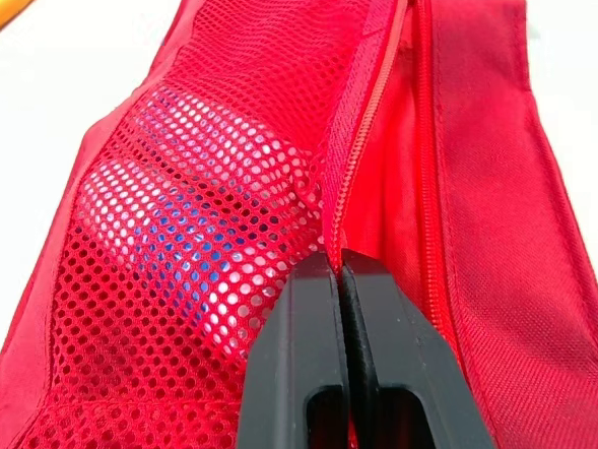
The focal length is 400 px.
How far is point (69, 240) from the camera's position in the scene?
12.5cm

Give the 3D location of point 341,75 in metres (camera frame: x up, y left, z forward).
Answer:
(0.049, -0.014, 0.132)

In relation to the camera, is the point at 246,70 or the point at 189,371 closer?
the point at 189,371

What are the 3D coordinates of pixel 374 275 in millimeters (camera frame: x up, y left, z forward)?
(-10, -14, 76)

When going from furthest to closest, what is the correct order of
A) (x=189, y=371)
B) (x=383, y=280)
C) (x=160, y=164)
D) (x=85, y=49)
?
(x=85, y=49) → (x=160, y=164) → (x=189, y=371) → (x=383, y=280)

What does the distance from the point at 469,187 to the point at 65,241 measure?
5.00 inches

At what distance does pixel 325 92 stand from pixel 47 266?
10.5 centimetres

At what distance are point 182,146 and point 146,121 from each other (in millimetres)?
23

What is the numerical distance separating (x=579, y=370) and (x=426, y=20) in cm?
12.2

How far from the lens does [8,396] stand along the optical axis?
0.11m

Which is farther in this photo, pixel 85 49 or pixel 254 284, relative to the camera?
pixel 85 49

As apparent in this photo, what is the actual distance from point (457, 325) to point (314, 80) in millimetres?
90

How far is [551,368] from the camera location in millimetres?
93

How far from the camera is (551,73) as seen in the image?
13.8cm

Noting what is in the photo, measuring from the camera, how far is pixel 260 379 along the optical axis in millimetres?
60

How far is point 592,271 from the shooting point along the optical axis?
0.10m

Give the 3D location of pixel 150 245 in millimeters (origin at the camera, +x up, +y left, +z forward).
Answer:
(-6, 43, 115)

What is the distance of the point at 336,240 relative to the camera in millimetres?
97

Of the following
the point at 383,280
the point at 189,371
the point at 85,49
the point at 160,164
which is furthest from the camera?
the point at 85,49

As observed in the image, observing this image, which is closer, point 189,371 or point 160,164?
point 189,371

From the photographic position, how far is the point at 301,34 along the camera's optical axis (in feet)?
0.50

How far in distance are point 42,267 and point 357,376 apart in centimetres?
11.2

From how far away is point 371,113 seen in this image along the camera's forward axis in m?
0.11
